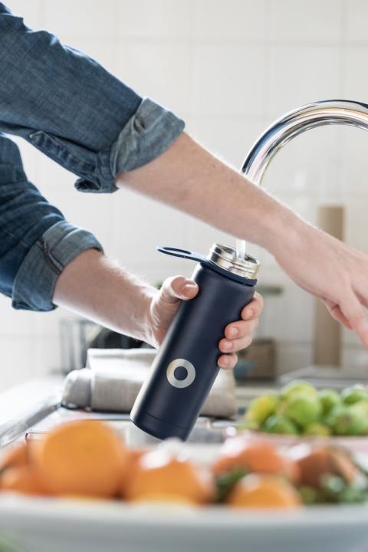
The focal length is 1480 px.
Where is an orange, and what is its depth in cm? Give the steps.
Position in the image: (80, 459)
Endpoints: (31, 458), (123, 461)
Size in the image = √((123 − 31)² + (461 − 458)²) = 92 px
Real size ≈ 6.9 cm
Depth = focal length × real size / size in the image = 1480 × 6.9 / 92 = 111.0 cm
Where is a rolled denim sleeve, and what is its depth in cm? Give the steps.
Position in the image: (48, 264)
Endpoints: (15, 308), (77, 228)
Size in the image = √((77 − 15)² + (308 − 228)²) = 101 px
Real size ≈ 14.0 cm
Depth = focal length × real size / size in the image = 1480 × 14.0 / 101 = 205.1 cm
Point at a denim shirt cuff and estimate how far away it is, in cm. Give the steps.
Position in the image: (136, 145)
Endpoints: (80, 191), (171, 112)
Size in the image = √((171 − 80)² + (191 − 112)²) = 121 px
Real size ≈ 12.7 cm
Depth = focal length × real size / size in the image = 1480 × 12.7 / 121 = 155.3 cm
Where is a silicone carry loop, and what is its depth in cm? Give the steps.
Position in the image: (205, 263)
Endpoints: (159, 245), (254, 284)
Size in the image = √((254 − 159)² + (284 − 245)²) = 103 px
Real size ≈ 12.0 cm
Depth = focal length × real size / size in the image = 1480 × 12.0 / 103 = 172.4 cm
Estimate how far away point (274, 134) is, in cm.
181.1
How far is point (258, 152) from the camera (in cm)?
182.1
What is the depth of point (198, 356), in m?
1.722
